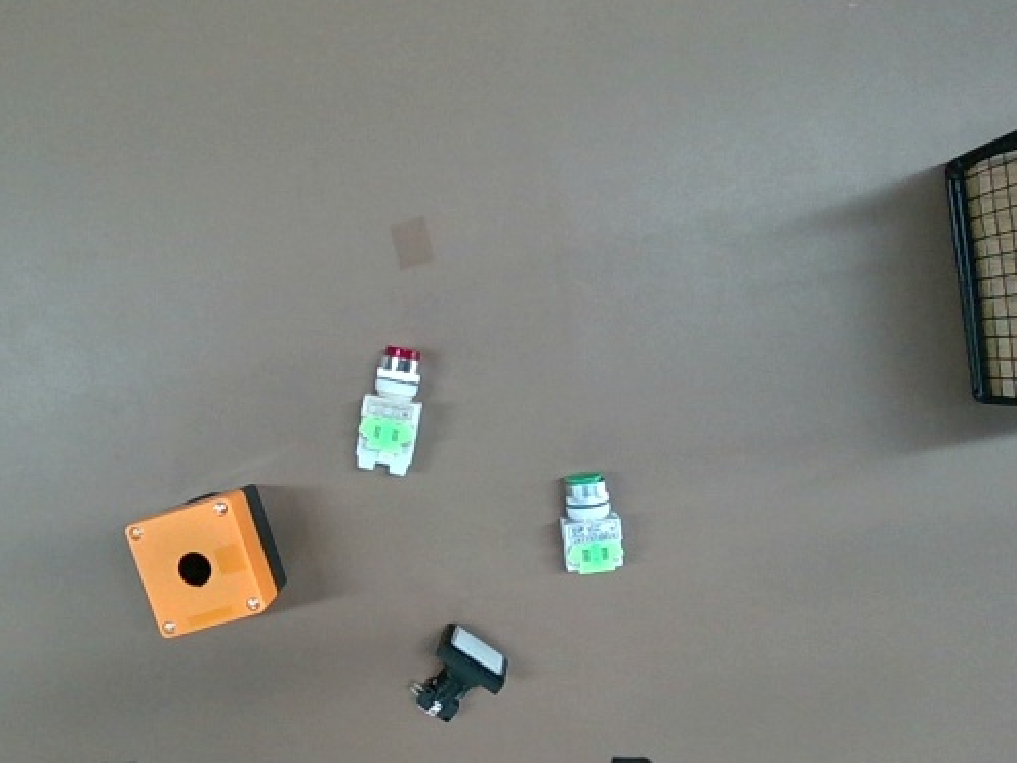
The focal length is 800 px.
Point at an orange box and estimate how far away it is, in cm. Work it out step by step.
Location: (208, 552)
Edge pixels: (189, 505), (227, 620)
Apparent span = sqrt((227 - 189)^2 + (620 - 505)^2) = 121 px
Actual span: about 7.6 cm
Distance from the camera = focal length * actual span / apparent span = 800 * 7.6 / 121 = 50.2 cm
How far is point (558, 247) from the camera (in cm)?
51.9
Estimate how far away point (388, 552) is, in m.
0.555
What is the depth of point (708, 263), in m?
0.516
